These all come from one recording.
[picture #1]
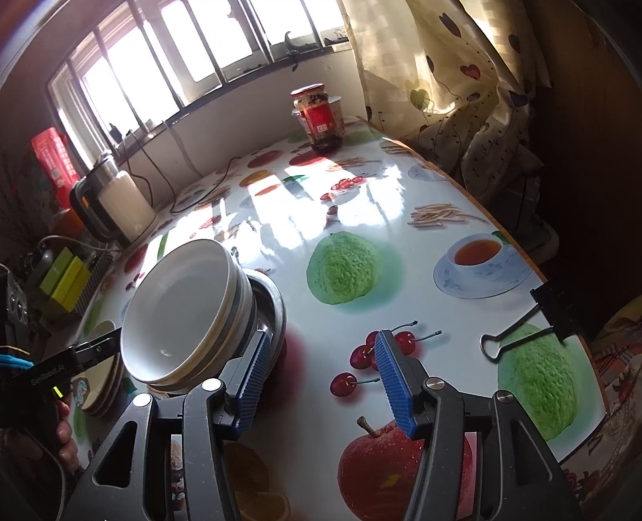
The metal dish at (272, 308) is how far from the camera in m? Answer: around 0.176 m
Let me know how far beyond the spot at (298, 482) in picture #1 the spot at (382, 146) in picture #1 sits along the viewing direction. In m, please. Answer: around 0.267 m
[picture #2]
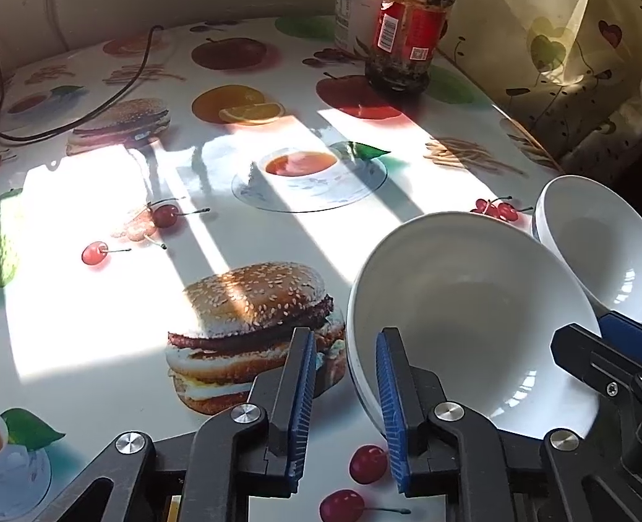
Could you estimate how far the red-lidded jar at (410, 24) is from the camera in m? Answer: around 0.273 m
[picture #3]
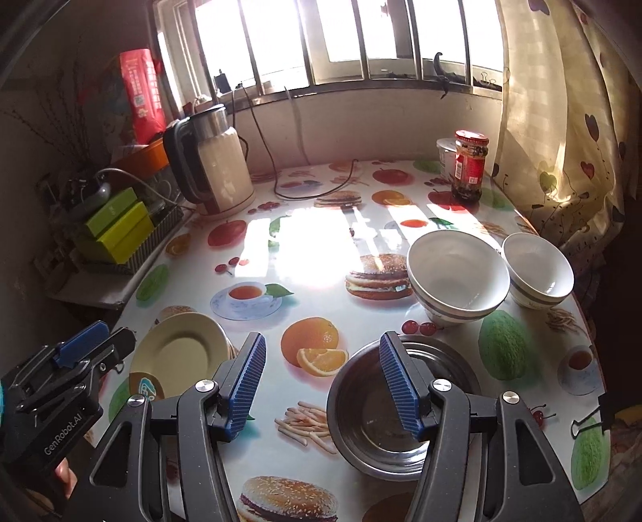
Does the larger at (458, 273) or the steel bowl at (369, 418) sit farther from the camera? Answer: the larger
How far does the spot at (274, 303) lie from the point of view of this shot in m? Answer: around 0.312 m
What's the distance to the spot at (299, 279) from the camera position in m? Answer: around 0.334 m
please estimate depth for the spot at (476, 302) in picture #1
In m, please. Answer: around 0.162 m
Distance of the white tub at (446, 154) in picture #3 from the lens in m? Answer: around 0.431 m
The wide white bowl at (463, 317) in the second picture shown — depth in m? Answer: around 0.159 m
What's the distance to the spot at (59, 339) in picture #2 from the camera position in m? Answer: around 0.171 m
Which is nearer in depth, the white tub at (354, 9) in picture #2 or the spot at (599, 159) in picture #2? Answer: the white tub at (354, 9) in picture #2
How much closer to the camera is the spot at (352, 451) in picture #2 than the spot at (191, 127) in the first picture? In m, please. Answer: 0.378 m
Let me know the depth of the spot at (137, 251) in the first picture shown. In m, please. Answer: around 0.462 m
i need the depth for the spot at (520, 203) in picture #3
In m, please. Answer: around 0.447 m
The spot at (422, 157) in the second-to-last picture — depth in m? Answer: around 0.286 m
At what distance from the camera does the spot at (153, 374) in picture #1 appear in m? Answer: around 0.120 m
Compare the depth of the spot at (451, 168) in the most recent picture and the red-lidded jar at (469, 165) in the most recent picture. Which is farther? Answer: the spot at (451, 168) in the most recent picture
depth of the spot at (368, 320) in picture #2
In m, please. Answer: around 0.140 m
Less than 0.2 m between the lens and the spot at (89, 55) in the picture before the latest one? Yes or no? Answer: no
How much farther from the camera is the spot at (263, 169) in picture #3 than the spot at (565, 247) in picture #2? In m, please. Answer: 0.455 m
